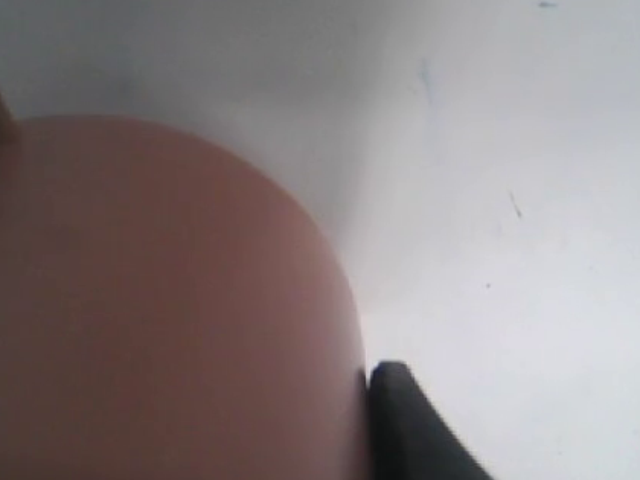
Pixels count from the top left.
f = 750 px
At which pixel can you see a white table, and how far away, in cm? (x=599, y=191), 14 centimetres
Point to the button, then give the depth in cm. No button visible.
